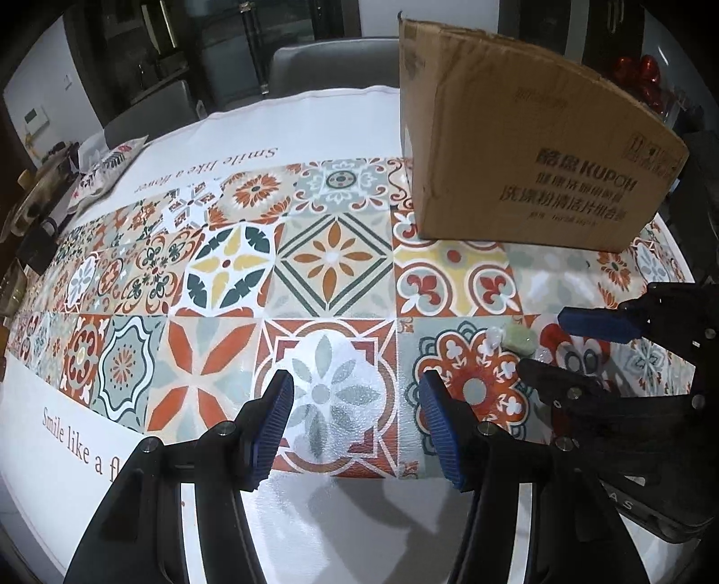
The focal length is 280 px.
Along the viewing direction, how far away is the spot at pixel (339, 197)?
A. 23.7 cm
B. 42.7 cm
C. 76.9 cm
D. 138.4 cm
A. 23.7 cm
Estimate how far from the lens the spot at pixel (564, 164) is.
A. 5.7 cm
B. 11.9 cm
B. 11.9 cm
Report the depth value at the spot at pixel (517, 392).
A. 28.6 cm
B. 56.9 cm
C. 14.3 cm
C. 14.3 cm
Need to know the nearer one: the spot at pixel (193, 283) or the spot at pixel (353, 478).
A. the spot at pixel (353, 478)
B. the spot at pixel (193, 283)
A. the spot at pixel (353, 478)
